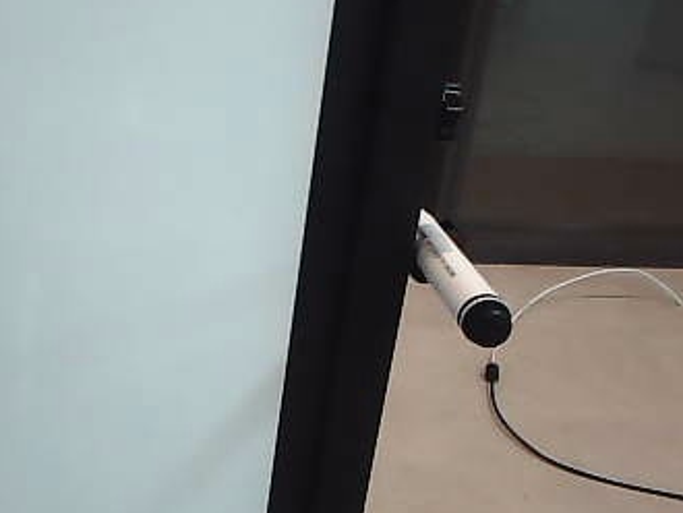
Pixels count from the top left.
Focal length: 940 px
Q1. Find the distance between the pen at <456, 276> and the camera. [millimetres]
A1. 297

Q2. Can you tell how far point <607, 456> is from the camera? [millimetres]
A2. 1665

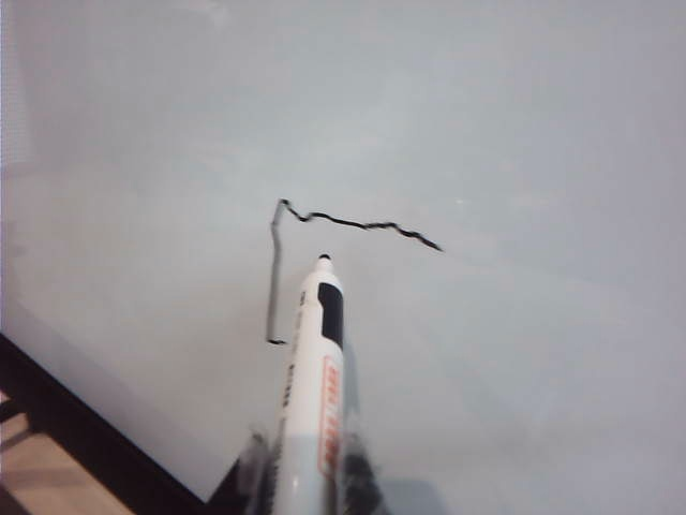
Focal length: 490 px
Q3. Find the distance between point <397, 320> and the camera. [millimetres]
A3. 213

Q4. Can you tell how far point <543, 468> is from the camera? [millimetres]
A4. 193

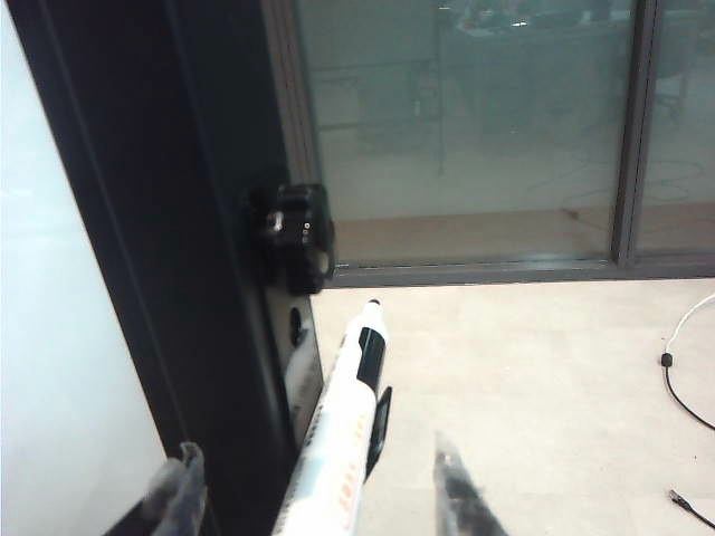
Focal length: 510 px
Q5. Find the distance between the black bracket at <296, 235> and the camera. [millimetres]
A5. 92

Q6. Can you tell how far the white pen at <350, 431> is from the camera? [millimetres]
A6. 112

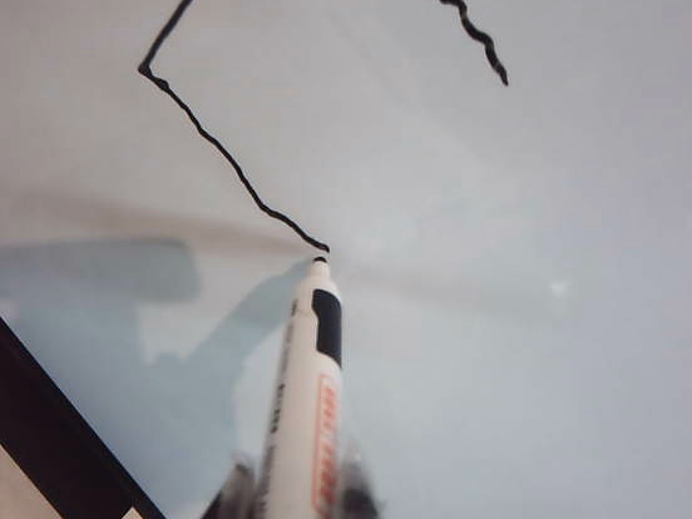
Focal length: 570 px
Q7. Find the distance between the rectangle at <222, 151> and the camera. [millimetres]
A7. 188

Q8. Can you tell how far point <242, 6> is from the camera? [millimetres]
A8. 165

